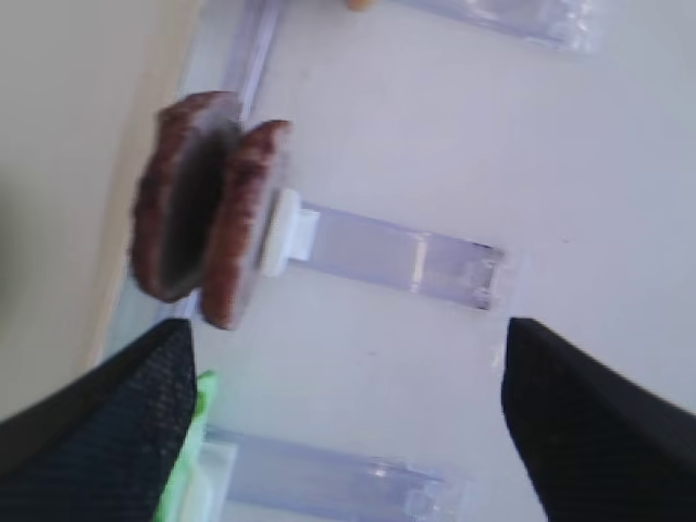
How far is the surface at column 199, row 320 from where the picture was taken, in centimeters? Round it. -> The surface at column 199, row 320 sits about 28cm away.
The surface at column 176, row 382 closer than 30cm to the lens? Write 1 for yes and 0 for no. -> 1
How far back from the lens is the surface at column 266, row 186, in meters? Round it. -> The surface at column 266, row 186 sits about 0.20m away.
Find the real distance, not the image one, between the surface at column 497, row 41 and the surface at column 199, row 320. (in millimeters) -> That's roughly 216mm.
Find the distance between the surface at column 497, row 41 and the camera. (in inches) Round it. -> That's 11in.
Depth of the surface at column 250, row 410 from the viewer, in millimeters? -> I'd say 283mm.
